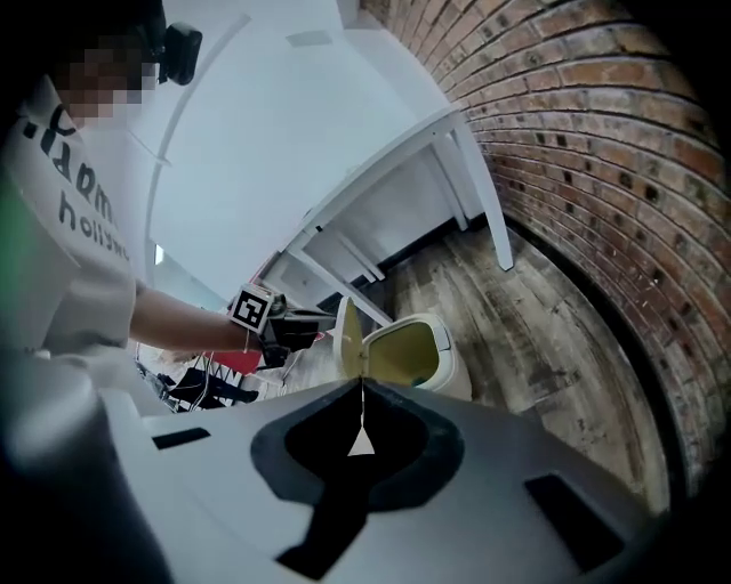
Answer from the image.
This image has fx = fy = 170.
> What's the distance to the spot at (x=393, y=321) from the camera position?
42.1 inches.
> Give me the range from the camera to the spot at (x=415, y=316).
18.6 inches.
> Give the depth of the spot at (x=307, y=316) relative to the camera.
12.5 inches.
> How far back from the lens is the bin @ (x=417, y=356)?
22.7 inches.
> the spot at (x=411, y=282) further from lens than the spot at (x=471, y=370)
Yes.
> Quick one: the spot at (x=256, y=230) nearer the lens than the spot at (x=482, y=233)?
No.
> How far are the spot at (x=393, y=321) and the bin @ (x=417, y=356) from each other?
19.5 inches.
